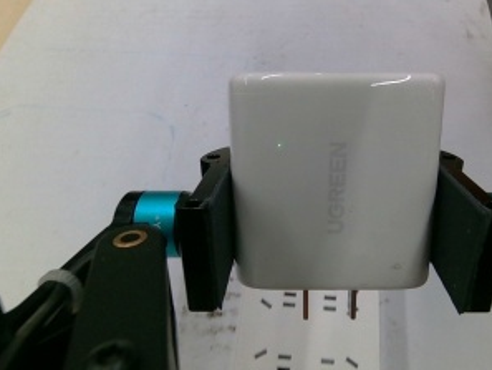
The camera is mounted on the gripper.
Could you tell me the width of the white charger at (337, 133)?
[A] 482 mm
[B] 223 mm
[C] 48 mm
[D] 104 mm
[C]
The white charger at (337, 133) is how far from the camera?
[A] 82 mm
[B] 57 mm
[A]
